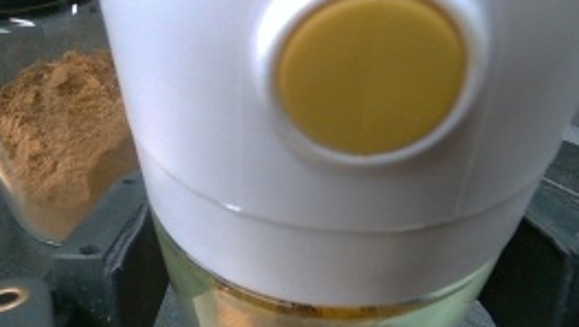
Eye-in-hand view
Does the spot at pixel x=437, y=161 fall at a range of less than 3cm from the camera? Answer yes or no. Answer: no
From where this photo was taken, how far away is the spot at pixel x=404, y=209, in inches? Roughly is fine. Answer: 2in
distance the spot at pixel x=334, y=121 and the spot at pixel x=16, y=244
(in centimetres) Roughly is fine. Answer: 38cm
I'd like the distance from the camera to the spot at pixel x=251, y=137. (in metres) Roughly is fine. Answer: 0.05m
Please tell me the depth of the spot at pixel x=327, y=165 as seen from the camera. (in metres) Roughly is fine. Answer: 0.05m
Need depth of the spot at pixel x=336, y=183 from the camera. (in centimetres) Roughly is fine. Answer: 5cm
